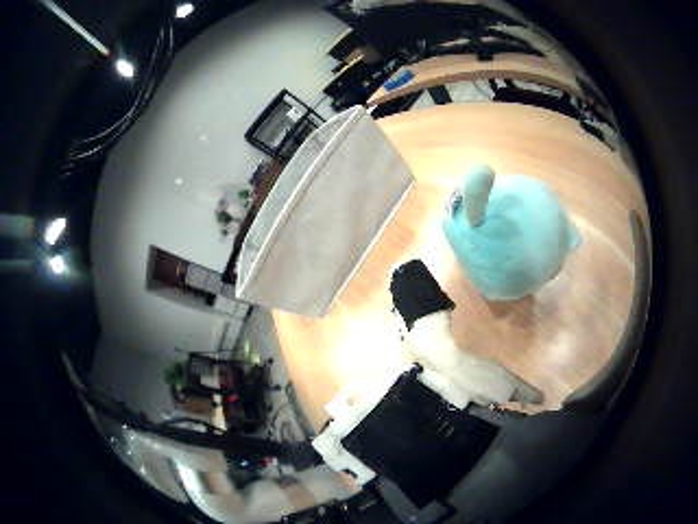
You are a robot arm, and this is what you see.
(1) When you look at this photo, can you tell me which of the two, pixel (343, 374) or pixel (245, 191), is positioned farther away from the camera that took it? Answer in a sentence.
Solution: Comparing how far pixel (343, 374) and pixel (245, 191) are from the camera, the farther is pixel (245, 191).
(2) Which of these is closer to the viewer: pixel (286, 206) or pixel (404, 118)? Answer in a sentence.
Solution: Comparing pixel (286, 206) and pixel (404, 118), the smaller distance from the camera belongs to pixel (286, 206).
(3) Which sits further from the lens, pixel (332, 391) or pixel (430, 129)? Answer in a sentence.
Solution: Looking at pixel (430, 129) and pixel (332, 391), the one further back is pixel (430, 129).
(4) What distance separates pixel (306, 265) from the camera? Answer in a sentence.
Solution: The distance from the camera to pixel (306, 265) comes out to 240 mm.
(5) Pixel (343, 374) is how far from pixel (404, 118)? Answer in a sentence.
Solution: In the real scene, pixel (404, 118) and pixel (343, 374) are separated by 641 mm, point to point.
